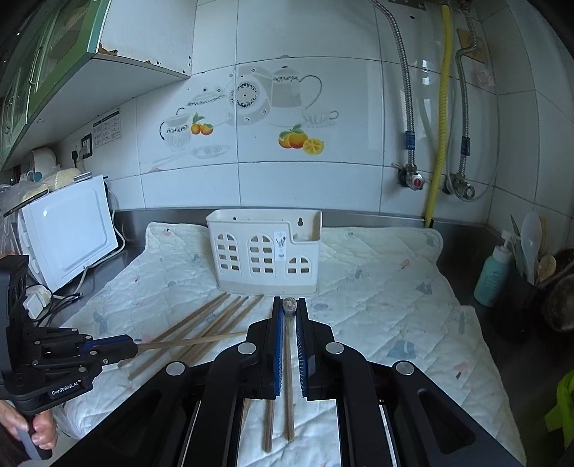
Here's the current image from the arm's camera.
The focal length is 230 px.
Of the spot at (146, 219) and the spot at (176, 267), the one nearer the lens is the spot at (176, 267).
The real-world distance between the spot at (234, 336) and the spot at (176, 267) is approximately 11 in.
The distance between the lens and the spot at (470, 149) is 15 in.
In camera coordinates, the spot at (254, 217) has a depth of 17 in.
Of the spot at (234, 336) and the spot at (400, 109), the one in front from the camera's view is the spot at (234, 336).
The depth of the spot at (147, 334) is 12 in.
